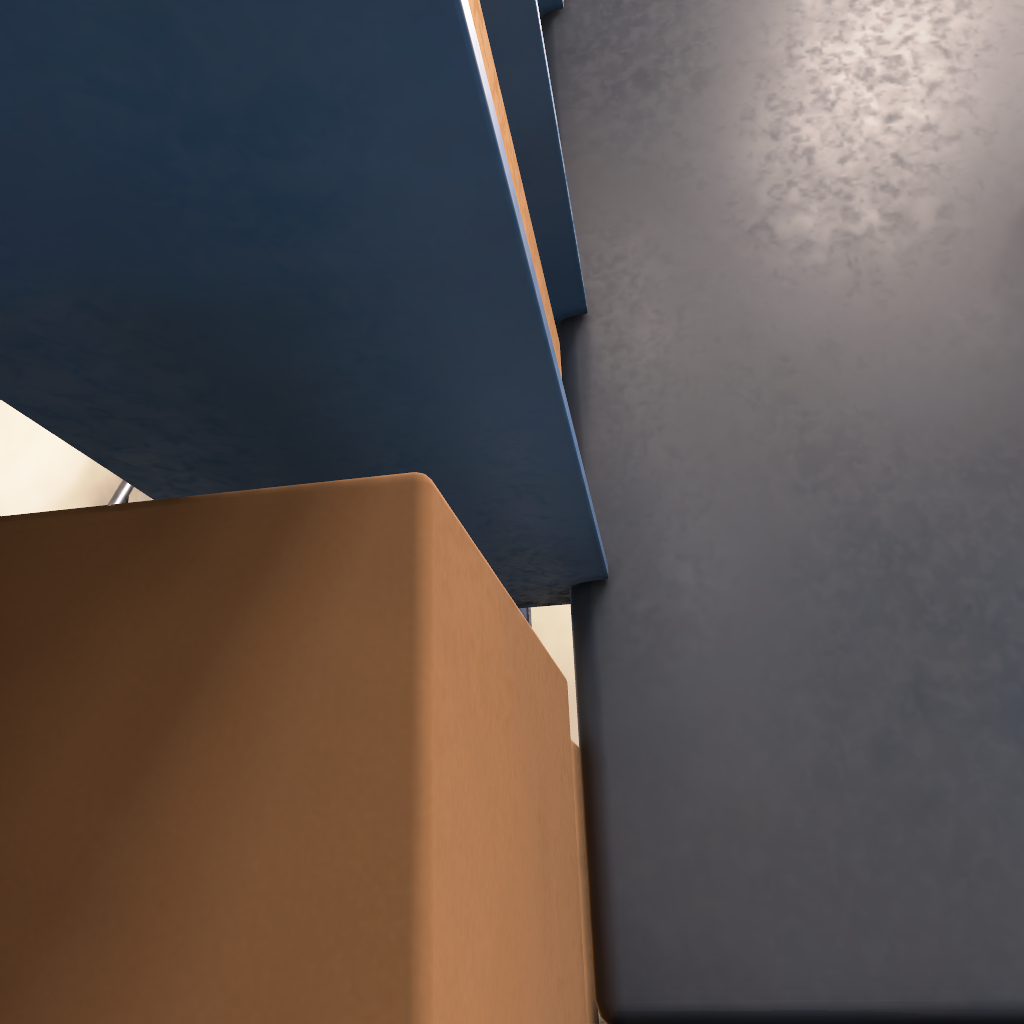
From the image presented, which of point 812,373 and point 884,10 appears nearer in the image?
point 812,373

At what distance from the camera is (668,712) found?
1.395 m

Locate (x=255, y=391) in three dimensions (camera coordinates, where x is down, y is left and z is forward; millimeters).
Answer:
(-120, 256, 849)

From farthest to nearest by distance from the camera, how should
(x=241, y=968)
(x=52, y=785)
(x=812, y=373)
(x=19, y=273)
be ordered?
(x=812, y=373) > (x=19, y=273) > (x=52, y=785) > (x=241, y=968)

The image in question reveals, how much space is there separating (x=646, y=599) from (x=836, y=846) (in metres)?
0.474

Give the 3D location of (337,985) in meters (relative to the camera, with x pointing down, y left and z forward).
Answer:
(0.228, 0.084, 0.410)

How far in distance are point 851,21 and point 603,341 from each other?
3.046 feet

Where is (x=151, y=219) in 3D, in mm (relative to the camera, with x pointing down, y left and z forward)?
(-211, 261, 616)

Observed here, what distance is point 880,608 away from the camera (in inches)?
54.88

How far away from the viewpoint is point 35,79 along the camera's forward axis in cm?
50.3

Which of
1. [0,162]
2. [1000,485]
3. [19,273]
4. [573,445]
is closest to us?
[0,162]

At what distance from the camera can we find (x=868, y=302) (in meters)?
1.594

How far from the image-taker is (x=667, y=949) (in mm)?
1274

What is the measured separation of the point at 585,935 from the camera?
4.180ft

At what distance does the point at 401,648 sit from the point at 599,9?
198.1cm

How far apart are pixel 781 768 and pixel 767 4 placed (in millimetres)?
1639

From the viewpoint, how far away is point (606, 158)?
1.824 metres

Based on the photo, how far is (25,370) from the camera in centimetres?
79.9

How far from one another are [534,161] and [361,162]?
2.664 ft

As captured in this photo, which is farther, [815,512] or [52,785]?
[815,512]

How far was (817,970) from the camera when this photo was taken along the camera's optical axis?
1230mm

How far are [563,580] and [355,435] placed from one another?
0.639 m

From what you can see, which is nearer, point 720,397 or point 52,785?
point 52,785
